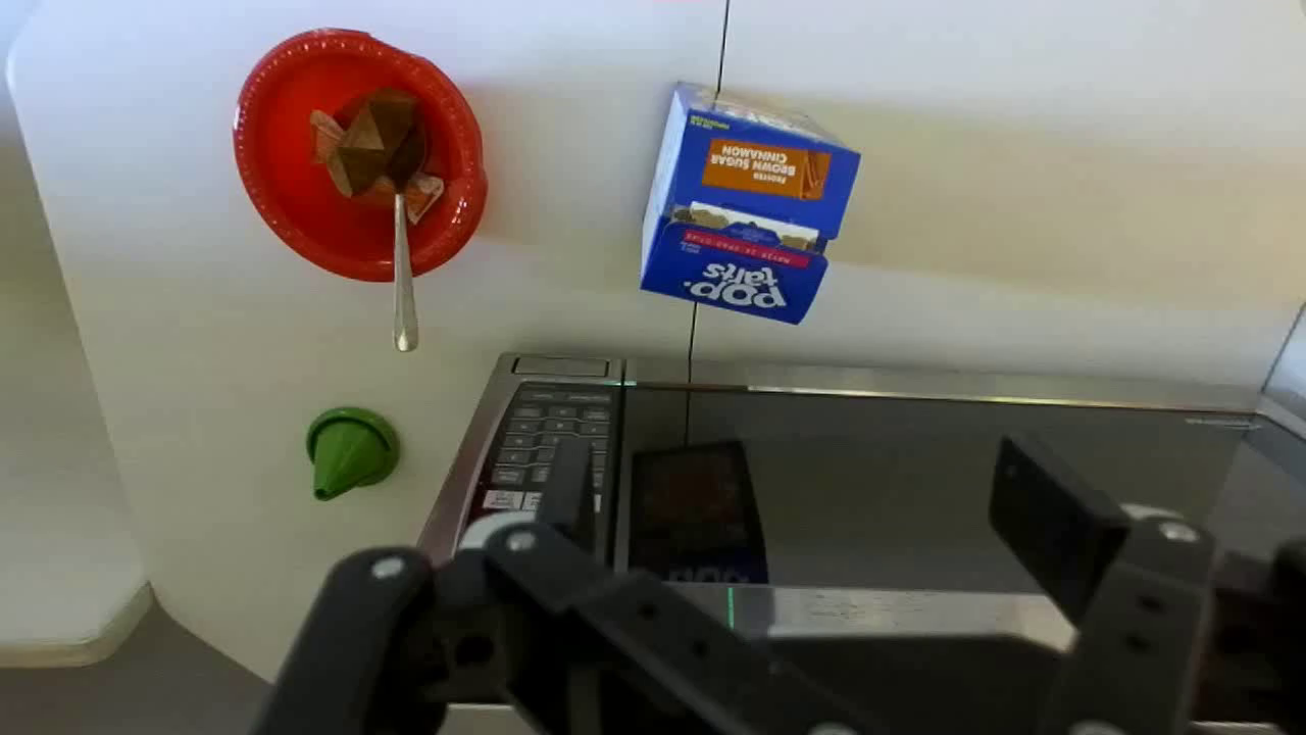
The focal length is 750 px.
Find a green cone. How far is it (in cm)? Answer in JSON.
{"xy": [353, 453], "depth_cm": 57.2}
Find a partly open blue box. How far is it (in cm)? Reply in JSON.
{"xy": [753, 200], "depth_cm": 37.3}
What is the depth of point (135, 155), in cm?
50.0
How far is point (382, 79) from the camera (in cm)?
45.9
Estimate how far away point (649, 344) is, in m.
0.57
